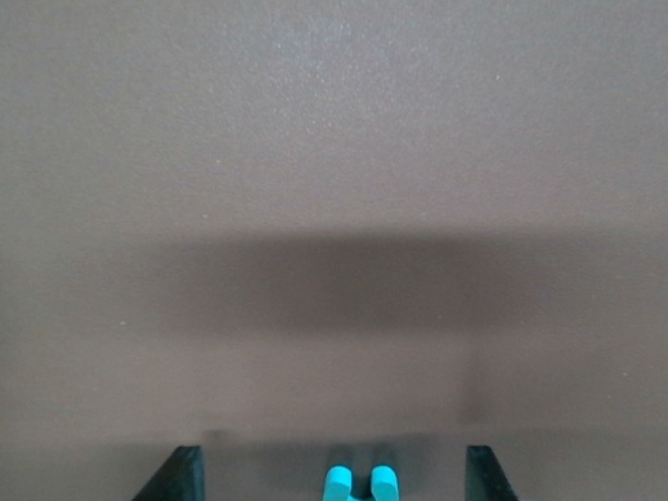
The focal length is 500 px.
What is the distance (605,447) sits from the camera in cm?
15.2

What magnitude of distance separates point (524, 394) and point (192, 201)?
118mm

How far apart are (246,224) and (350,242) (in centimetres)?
3.1

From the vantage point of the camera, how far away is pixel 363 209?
14.7 cm

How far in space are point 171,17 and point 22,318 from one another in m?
0.102

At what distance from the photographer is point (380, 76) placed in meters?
0.142

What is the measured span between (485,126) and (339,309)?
6.9cm

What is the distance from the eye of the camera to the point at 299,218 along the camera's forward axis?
0.149 metres

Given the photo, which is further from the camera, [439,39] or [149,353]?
[149,353]

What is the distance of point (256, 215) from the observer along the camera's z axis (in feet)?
0.493

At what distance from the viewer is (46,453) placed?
167mm

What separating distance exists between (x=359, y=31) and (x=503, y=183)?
5.9 centimetres

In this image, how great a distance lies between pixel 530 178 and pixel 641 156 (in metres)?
0.032

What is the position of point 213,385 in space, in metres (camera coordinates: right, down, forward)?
(-0.038, 0.043, 0.159)

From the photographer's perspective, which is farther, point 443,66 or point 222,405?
point 222,405

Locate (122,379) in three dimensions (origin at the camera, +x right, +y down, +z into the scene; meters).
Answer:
(-0.067, 0.041, 0.161)

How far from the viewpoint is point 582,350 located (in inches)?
5.84

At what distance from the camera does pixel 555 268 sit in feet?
0.477

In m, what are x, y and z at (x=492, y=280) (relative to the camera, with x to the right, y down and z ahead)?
(0.048, 0.009, 0.147)

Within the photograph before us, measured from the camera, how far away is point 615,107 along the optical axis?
13.8 centimetres
